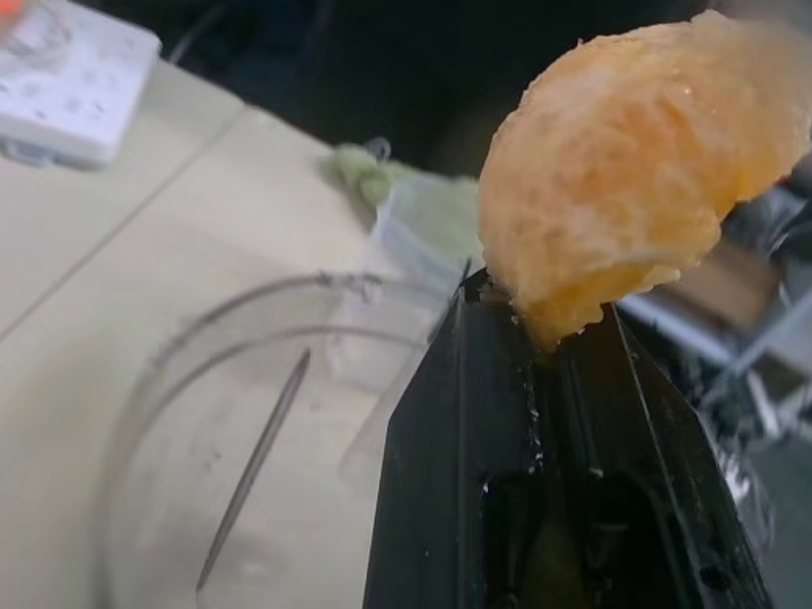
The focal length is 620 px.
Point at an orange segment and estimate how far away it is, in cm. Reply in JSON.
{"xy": [661, 125], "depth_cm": 6.8}
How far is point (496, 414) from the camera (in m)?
0.062
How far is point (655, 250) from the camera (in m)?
0.067
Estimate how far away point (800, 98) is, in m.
0.073
